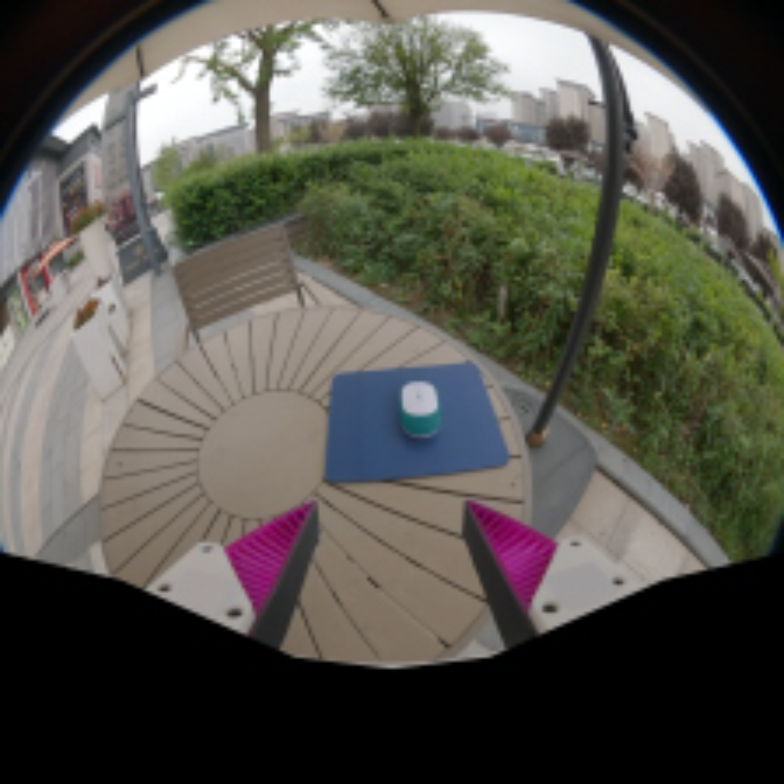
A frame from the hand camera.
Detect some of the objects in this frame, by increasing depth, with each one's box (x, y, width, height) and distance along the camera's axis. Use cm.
1. blue mouse pad: [326, 364, 182, 119]; 43.4 cm
2. teal and white mouse: [399, 382, 42, 56]; 44.0 cm
3. brown slatted chair: [175, 224, 129, 119]; 97.2 cm

